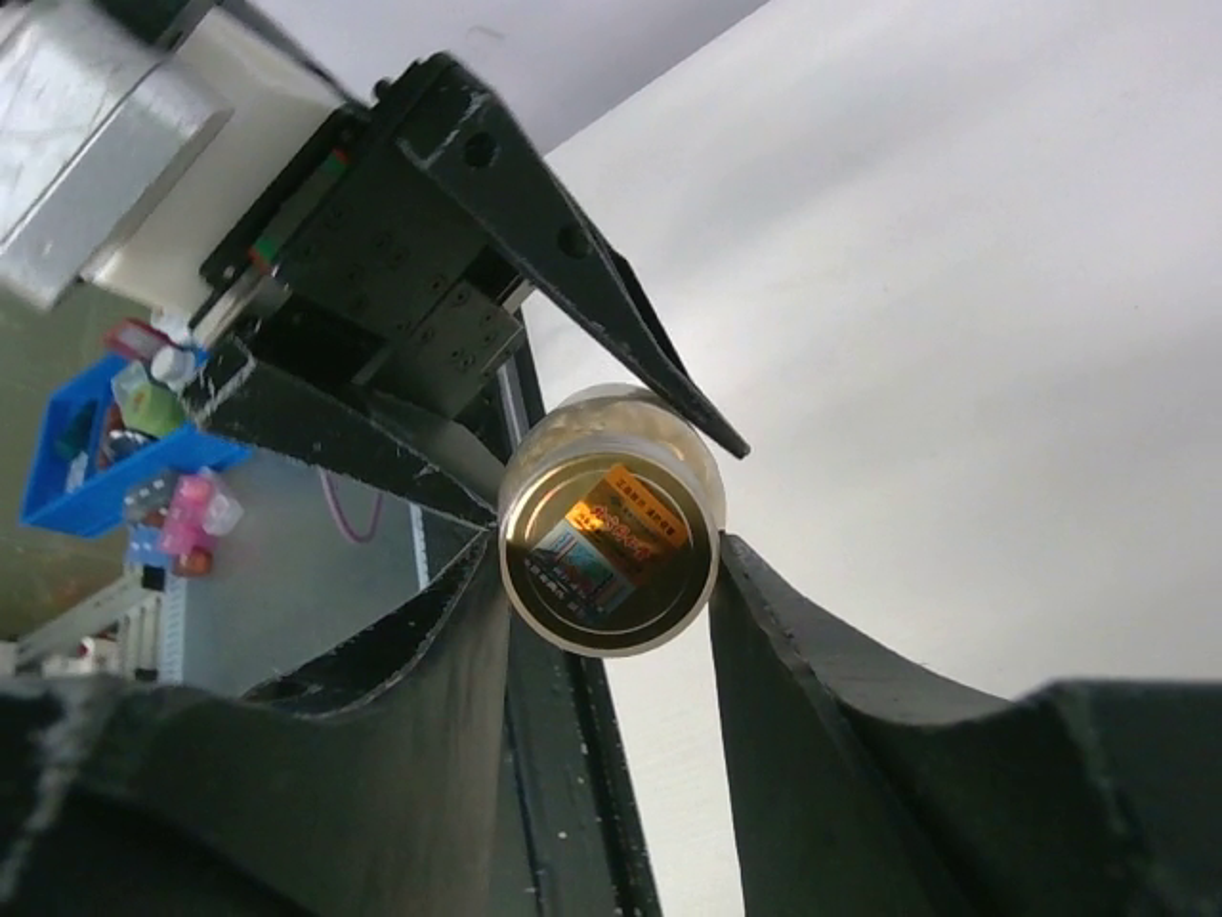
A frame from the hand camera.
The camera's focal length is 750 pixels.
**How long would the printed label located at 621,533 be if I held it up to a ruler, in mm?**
roughly 26mm

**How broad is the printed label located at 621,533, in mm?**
roughly 19mm

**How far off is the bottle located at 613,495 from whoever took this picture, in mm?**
roughly 133mm

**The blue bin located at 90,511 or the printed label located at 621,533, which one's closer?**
the printed label

